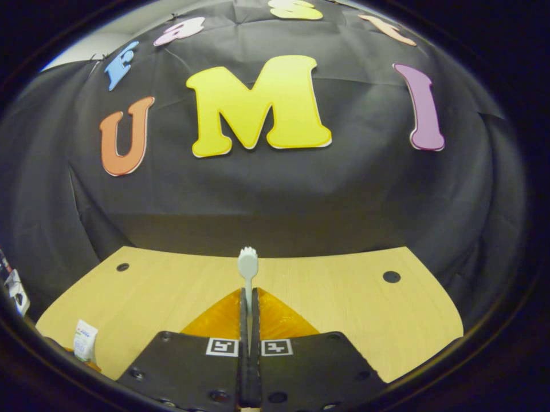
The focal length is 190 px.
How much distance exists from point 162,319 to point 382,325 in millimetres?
451

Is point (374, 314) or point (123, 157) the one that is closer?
point (374, 314)

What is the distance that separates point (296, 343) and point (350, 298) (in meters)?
0.342

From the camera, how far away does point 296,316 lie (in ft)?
0.318

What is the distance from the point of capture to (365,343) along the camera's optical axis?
0.210 metres

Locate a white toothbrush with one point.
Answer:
(247,264)

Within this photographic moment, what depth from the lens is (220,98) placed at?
0.393 meters

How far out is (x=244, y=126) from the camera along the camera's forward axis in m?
0.406

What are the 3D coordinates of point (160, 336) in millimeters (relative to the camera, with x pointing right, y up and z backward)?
(-52, -70, -56)

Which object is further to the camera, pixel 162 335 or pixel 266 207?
pixel 266 207

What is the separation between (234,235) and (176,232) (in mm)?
198

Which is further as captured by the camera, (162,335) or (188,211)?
(188,211)

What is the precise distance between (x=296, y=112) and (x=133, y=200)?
1.908 ft

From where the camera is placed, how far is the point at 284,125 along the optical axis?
1.292ft

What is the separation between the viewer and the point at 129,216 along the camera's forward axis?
53.2 cm

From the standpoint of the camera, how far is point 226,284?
1.362 ft

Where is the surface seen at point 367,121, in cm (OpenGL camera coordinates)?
(22.1, 22.5, -36.2)

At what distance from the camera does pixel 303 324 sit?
87mm
